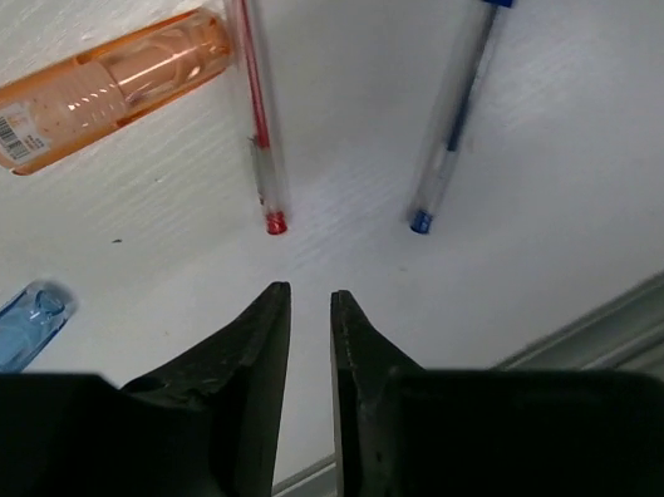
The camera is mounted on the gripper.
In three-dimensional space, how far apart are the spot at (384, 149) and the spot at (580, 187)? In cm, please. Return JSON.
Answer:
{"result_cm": 8.5}
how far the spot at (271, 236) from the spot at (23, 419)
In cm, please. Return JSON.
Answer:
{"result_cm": 16.5}
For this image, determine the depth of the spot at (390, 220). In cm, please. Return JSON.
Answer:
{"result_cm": 19.9}
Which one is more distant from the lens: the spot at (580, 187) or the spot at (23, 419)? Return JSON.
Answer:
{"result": "spot at (580, 187)"}
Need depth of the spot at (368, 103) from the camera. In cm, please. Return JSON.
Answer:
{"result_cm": 17.5}
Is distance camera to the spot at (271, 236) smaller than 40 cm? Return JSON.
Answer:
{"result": true}
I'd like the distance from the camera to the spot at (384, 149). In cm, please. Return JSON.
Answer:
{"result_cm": 18.4}
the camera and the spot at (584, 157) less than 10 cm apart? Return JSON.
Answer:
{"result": false}
